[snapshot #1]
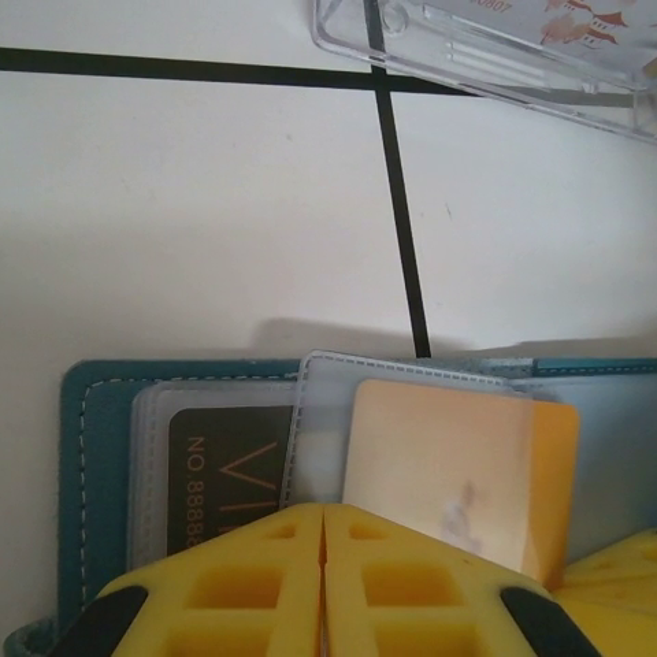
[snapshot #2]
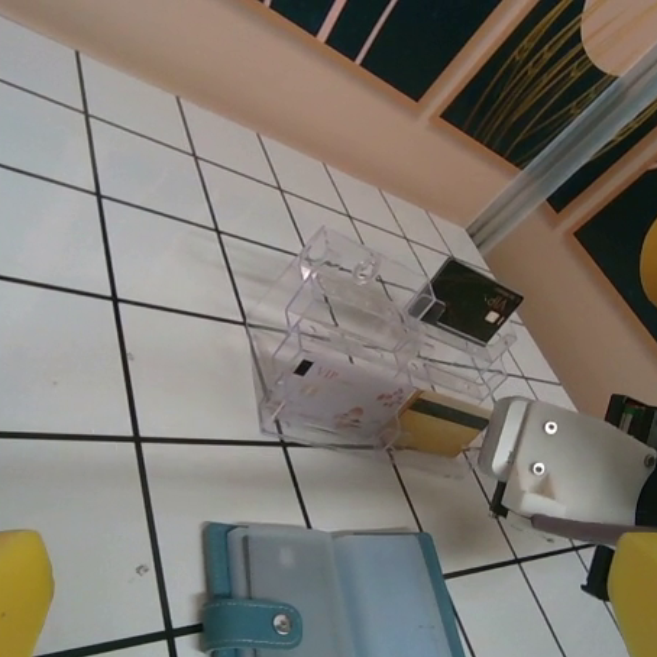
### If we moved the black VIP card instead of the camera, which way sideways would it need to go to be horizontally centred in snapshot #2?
Left

